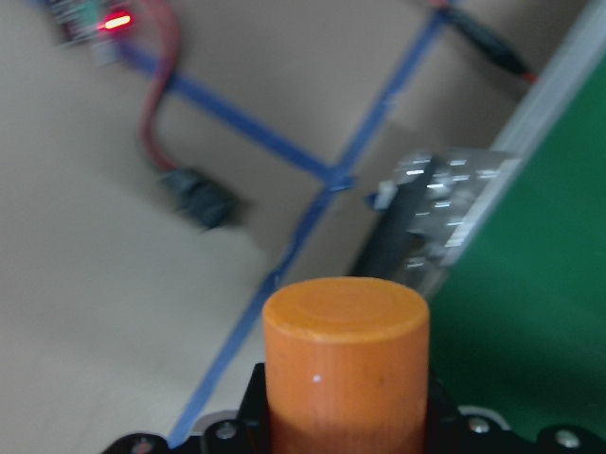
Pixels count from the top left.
Of pixel <61, 212> and pixel <313, 352>, the more distant from the viewpoint is pixel <61, 212>.
In this image, the depth of pixel <534, 298> is roughly 19.3 centimeters.
The nearer to the camera, of pixel <476, 176> and pixel <215, 432>, is pixel <215, 432>.
Comparing pixel <426, 117> and pixel <494, 394>, the more distant object is pixel <426, 117>.
As the crow flies, pixel <494, 394> to pixel <534, 298> is 4.8 centimeters.
The distance separating pixel <61, 212> and pixel <215, 432> is roughly 17.5 centimeters.
A straight line from pixel <476, 176> to pixel <313, 352> would be 12.1 centimeters long.
